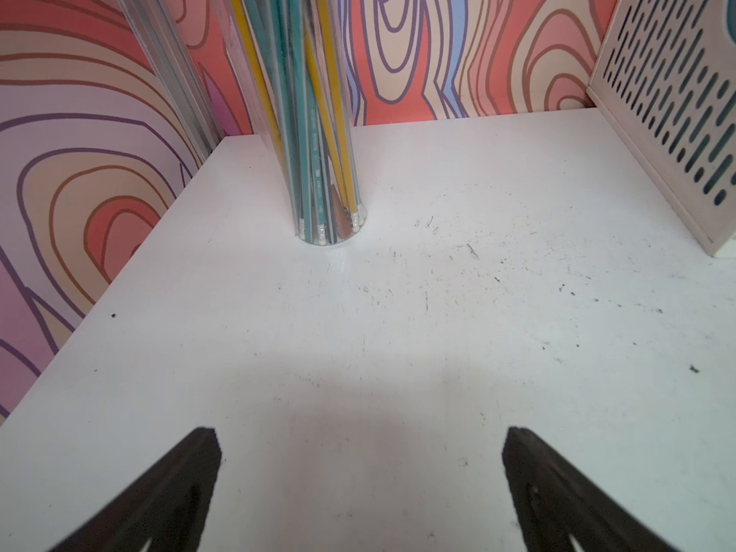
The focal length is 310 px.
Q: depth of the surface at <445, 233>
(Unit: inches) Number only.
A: 10.0
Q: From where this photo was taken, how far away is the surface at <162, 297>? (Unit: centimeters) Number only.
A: 24.6
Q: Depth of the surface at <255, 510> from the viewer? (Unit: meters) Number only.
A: 0.151
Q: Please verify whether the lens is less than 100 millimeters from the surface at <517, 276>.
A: No.
